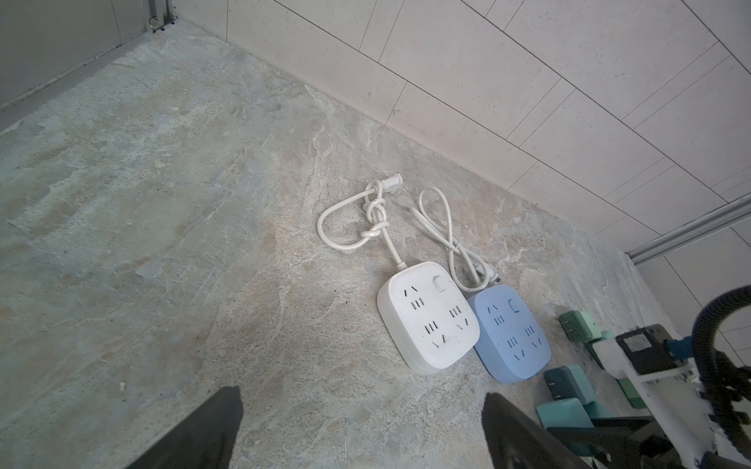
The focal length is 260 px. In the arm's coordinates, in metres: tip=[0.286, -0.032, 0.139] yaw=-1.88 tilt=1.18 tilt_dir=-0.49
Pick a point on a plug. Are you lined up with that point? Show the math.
Plug: pixel (423, 306)
Going straight down, the gripper lands at: (283, 438)
Error right in the picture ~ 0.116 m
Error up in the picture ~ 0.104 m
Picture right, in the arm's axes = (cos(yaw), sin(yaw)) = (cos(-1.88), sin(-1.88)) = (-0.304, -0.953)
Picture up, in the arm's axes = (-sin(yaw), cos(yaw)) = (0.953, -0.304)
Move = error right * picture right + error up * picture up = 0.116 * (-0.304, -0.953) + 0.104 * (0.953, -0.304) = (0.064, -0.142) m
Target = tip + move = (0.286, -0.032) + (0.064, -0.142) = (0.350, -0.174) m
Distance to move = sqrt(0.064**2 + (-0.142)**2) = 0.156 m
Lined up (within 0.02 m)? 0.156 >= 0.02, so no
